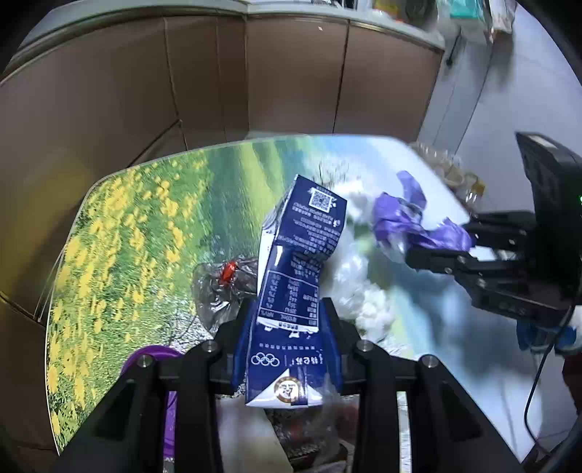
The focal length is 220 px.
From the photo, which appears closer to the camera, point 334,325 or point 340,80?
point 334,325

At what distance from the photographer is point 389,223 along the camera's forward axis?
0.509ft

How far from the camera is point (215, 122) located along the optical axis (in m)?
0.70

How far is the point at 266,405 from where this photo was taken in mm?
76

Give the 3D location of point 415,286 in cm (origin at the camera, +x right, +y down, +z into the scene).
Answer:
(12.3, 4.0, 18.8)

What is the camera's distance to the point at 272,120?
1041 mm

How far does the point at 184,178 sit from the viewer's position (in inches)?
10.57

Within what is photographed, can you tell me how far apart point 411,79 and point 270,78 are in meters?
0.67

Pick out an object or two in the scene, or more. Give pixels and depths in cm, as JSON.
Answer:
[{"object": "red scrap", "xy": [225, 280], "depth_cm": 15.4}, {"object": "crushed dark blue milk carton", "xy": [302, 254], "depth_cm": 12.3}, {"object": "table", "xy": [127, 236], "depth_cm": 21.1}]

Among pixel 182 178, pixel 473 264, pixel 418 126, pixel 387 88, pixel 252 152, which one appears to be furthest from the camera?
pixel 418 126

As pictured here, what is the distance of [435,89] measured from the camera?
2.246 ft

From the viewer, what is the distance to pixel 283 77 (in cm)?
83.8

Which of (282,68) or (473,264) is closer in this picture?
(473,264)

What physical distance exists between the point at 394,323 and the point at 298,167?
22.0 cm

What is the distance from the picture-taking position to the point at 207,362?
0.07m

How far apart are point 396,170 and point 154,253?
0.34 m

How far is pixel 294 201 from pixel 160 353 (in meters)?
0.14

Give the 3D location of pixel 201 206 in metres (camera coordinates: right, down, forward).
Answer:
(-0.099, -0.044, 0.238)
